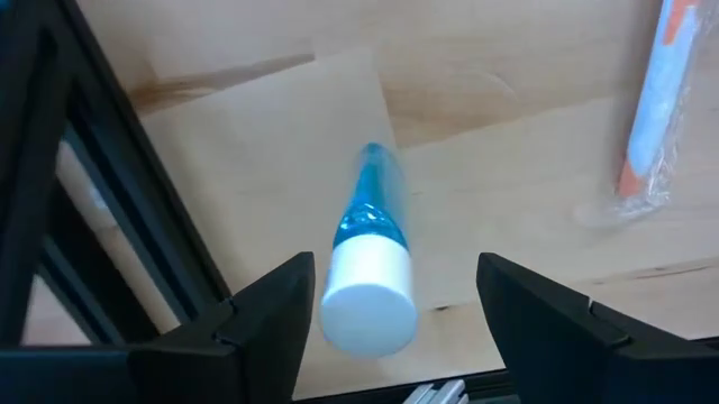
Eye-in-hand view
If this photo were mirrored side-to-side, on which side of centre would the orange-and-white wrapped toothbrush @ <655, 107> be: left or right?
[a] left
[b] right
[a] left
Should the photographer's focus distance for the white cap @ <369, 269> be set nearer or farther compared with that for the orange-and-white wrapped toothbrush @ <655, 107>?
[a] farther
[b] nearer
[b] nearer
If the orange-and-white wrapped toothbrush @ <655, 107> is struck on the side facing toward the white cap @ <369, 269>, which way does it get knocked from the camera's view, right or left?
[a] right
[b] left
[a] right
Of the statements the orange-and-white wrapped toothbrush @ <655, 107> is nearer or the white cap @ <369, 269> is nearer, regarding closeness to the lens, which one is an error?
[a] the white cap is nearer
[b] the orange-and-white wrapped toothbrush is nearer
[b] the orange-and-white wrapped toothbrush is nearer
